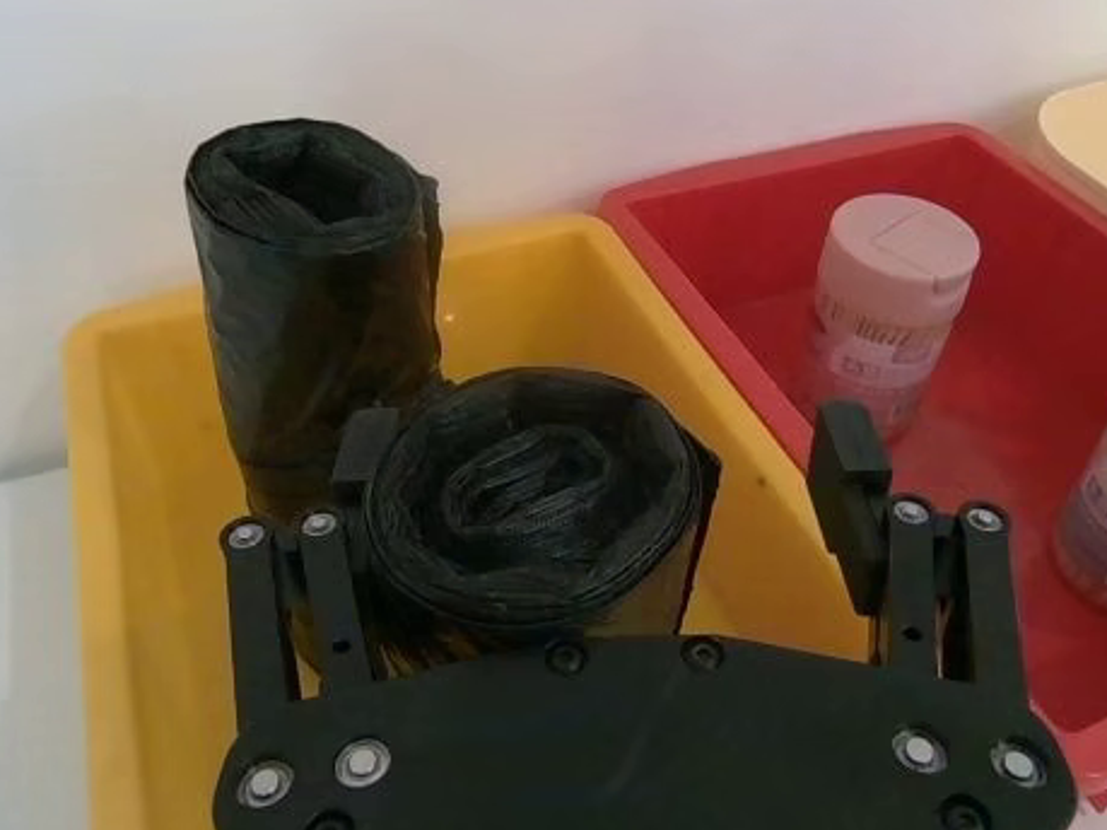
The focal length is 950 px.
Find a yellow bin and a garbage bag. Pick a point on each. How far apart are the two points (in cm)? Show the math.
Yellow bin: at (548, 290), depth ~ 36.2 cm
Garbage bag: at (319, 237), depth ~ 18.0 cm
Difference across the image ~ 3.7 cm
Depth difference = 36.2 - 18.0 = 18.2 cm
Distance = sqrt(difference across the image**2 + depth difference**2) = sqrt(3.7**2 + 18.2**2) = 18.6 cm
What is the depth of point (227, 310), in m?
0.191
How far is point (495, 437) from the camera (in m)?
0.155
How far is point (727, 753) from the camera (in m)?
0.104
